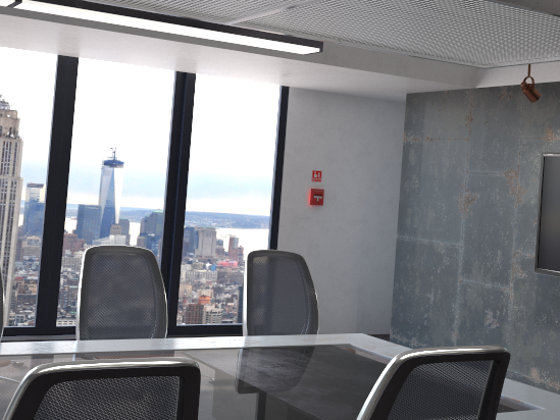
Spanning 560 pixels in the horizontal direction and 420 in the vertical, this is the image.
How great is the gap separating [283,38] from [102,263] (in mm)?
1983

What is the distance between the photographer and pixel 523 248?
24.4 ft

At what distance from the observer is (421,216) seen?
28.2ft

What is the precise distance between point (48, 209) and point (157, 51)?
1924 mm

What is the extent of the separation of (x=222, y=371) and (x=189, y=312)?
5013 mm

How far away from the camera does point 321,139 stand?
9.44 meters

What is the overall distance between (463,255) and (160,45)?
3.28 metres

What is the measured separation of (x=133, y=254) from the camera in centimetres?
485

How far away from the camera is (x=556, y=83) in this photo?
7193mm

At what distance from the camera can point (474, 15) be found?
3712 millimetres

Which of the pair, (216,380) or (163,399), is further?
(216,380)

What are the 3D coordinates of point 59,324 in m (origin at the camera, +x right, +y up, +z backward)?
(-1.99, -1.03, -8.29)

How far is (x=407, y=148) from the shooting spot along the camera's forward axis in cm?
884

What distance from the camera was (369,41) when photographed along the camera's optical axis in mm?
4557

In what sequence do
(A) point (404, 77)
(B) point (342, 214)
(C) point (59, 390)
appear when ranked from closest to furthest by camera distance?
(C) point (59, 390)
(A) point (404, 77)
(B) point (342, 214)

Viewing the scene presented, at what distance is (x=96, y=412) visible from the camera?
2.05m

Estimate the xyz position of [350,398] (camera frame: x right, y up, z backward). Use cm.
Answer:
(27, -73, -356)

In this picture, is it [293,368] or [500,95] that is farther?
[500,95]

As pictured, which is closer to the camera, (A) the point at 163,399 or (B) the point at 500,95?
(A) the point at 163,399

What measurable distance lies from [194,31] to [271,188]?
12.7ft

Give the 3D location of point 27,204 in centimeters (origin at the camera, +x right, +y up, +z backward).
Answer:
(-224, 5, -806)

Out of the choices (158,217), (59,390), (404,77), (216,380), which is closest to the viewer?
(59,390)

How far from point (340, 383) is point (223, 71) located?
4899 mm
